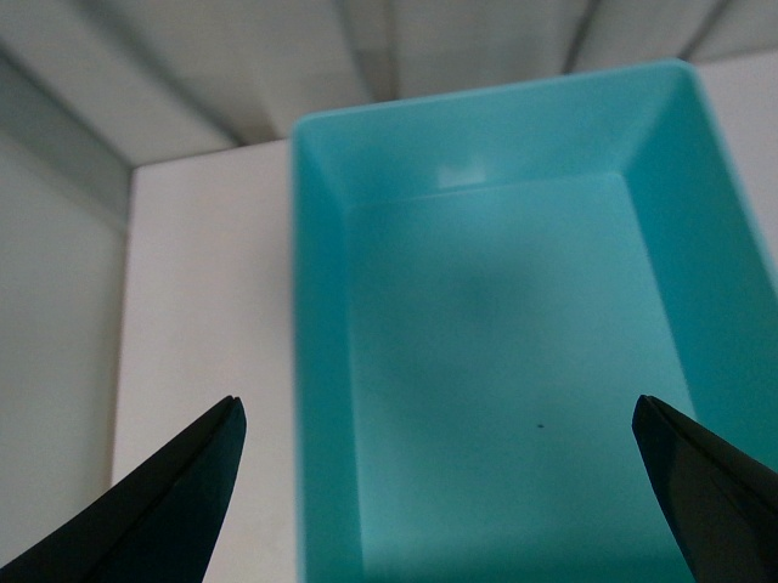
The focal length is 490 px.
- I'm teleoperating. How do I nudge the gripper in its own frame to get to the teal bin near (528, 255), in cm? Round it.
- right 9 cm / down 8 cm / forward 24 cm
